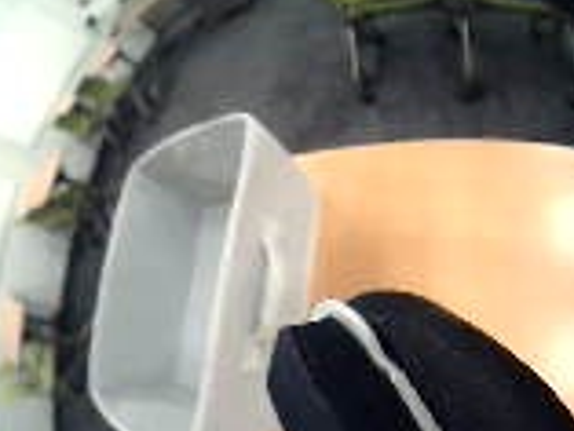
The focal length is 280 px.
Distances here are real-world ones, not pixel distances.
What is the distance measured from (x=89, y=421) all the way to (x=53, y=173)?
5.249 ft

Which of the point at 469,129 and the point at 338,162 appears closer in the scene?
the point at 338,162

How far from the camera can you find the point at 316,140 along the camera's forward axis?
1252mm

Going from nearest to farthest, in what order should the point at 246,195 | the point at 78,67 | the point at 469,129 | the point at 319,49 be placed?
the point at 246,195 < the point at 469,129 < the point at 319,49 < the point at 78,67

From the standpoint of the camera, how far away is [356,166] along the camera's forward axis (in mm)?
361

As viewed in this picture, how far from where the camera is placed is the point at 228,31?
2038 millimetres

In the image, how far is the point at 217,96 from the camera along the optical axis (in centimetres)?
171.2

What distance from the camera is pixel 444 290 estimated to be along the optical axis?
0.27m

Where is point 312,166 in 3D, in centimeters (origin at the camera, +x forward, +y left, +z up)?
(38.8, -3.5, 6.7)

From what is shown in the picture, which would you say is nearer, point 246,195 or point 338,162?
point 246,195

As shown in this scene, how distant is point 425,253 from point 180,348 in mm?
344

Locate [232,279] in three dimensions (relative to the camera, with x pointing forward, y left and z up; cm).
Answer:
(20.7, 4.1, -4.8)

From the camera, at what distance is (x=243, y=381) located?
207mm

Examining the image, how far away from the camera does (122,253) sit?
0.32 meters

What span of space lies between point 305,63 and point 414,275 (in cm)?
148.9

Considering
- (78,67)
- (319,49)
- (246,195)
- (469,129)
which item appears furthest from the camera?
(78,67)

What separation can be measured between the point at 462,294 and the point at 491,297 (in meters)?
0.03

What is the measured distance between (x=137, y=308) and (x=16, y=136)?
2.43 meters

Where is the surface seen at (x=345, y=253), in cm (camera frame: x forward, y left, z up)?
(33.0, -6.9, -4.3)

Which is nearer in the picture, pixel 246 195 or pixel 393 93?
pixel 246 195

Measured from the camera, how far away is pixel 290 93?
1440 mm

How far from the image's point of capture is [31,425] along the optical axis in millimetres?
1196

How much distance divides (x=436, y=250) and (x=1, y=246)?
247.7 centimetres
